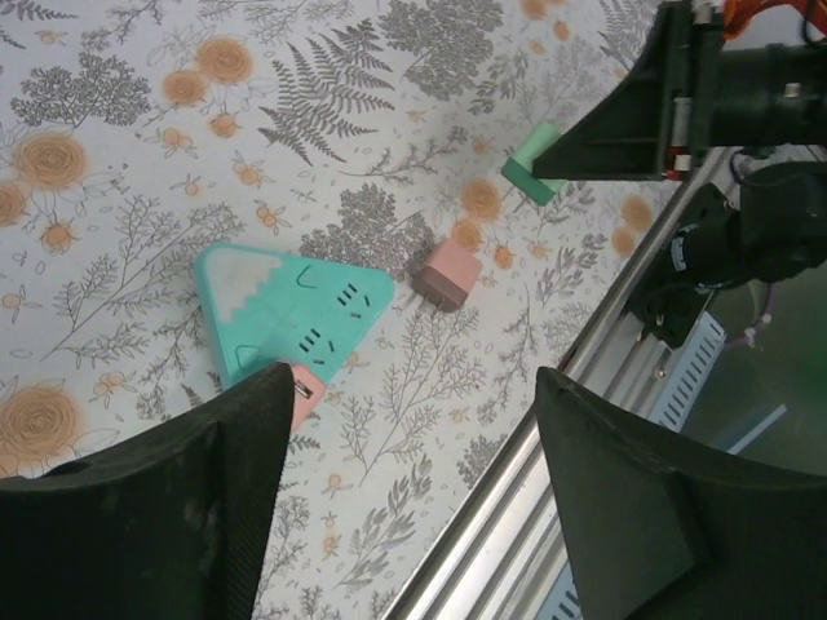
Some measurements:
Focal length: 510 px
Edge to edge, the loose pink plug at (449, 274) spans 4 centimetres.
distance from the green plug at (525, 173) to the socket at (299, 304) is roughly 18 centimetres
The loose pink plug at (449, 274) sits 40 centimetres from the camera.
